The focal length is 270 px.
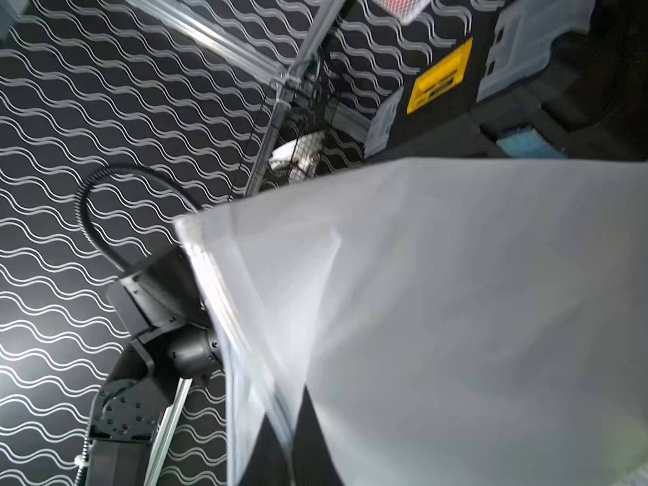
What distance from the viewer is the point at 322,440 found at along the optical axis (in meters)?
0.07

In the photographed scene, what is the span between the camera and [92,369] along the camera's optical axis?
1.708 feet

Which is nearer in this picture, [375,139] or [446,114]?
[446,114]

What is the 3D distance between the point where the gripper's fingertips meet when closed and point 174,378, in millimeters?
223

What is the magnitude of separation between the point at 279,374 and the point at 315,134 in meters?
0.55

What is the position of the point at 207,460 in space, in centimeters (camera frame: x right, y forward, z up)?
(-27.0, 60.2, -46.4)

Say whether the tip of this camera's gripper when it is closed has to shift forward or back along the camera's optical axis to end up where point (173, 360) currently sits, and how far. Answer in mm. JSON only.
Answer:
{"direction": "forward", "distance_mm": 159}

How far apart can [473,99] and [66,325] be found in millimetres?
817

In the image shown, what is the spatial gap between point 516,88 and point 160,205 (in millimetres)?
657

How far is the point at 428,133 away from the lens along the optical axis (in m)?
0.46

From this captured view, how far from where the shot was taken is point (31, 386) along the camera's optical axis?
0.48 meters

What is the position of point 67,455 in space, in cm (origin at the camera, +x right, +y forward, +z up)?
(-51.9, 49.6, -40.2)

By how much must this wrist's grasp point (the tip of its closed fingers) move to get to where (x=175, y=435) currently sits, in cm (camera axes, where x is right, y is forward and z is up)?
(-32.2, 48.1, -35.2)

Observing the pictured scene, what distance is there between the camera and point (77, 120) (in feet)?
1.74

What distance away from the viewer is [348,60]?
631mm

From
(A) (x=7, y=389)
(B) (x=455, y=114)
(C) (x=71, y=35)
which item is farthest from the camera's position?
(C) (x=71, y=35)

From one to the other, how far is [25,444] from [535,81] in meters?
0.98

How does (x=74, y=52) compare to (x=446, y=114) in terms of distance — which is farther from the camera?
(x=74, y=52)

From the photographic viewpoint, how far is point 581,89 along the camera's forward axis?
0.31 meters

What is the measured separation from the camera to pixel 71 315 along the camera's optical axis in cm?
50.9

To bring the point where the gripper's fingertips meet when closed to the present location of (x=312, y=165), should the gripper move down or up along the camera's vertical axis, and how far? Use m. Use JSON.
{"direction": "up", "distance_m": 0.214}

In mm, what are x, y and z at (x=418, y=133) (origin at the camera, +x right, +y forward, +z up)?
(155, 479, 174)

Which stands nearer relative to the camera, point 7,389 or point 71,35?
point 7,389

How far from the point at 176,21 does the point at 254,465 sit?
83.6 cm

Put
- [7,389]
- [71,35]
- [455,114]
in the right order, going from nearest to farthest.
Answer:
[455,114] → [7,389] → [71,35]

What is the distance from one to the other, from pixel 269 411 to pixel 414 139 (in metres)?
0.49

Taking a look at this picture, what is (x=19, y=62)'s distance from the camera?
491mm
